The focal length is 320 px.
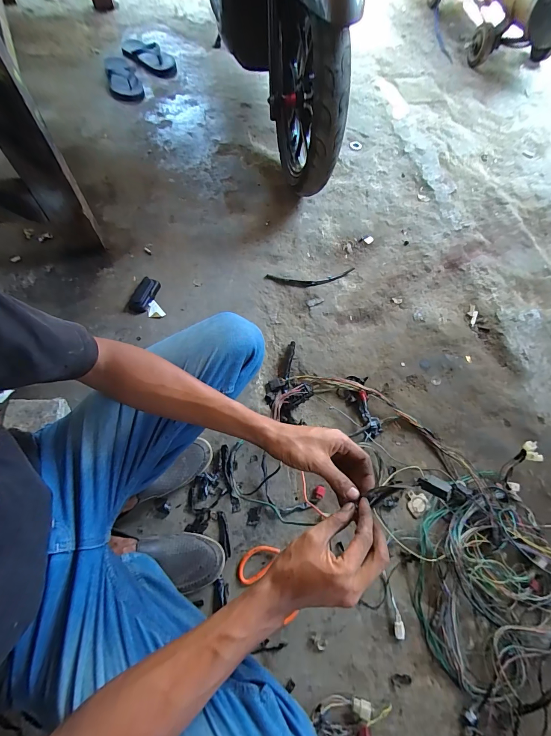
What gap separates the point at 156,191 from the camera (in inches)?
42.46

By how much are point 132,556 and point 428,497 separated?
0.629m

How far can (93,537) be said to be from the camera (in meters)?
0.440

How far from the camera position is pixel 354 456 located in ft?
1.399

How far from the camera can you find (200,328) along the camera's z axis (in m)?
0.500

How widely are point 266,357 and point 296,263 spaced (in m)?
0.346

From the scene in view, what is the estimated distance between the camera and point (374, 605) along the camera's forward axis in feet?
2.130

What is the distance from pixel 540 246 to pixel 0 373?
1.496 meters

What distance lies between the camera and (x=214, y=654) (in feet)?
1.079

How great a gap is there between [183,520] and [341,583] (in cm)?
45.6

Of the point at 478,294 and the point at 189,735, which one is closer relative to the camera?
the point at 189,735

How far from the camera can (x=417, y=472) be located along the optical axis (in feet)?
2.525

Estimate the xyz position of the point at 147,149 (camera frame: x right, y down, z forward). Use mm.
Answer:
(-464, -789, 1155)

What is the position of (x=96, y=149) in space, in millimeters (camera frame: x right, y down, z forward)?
(-642, -783, 1147)

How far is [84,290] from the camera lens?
899mm

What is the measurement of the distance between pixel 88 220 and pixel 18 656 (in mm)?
894

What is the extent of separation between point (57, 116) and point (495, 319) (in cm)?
160.5

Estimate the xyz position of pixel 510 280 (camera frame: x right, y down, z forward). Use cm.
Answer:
(76.1, -28.3, 103.6)

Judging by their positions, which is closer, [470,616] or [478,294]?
[470,616]

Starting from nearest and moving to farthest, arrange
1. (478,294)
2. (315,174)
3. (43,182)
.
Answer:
(43,182)
(315,174)
(478,294)

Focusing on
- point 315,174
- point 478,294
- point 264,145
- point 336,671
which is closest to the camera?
point 336,671

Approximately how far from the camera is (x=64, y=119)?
111.5cm
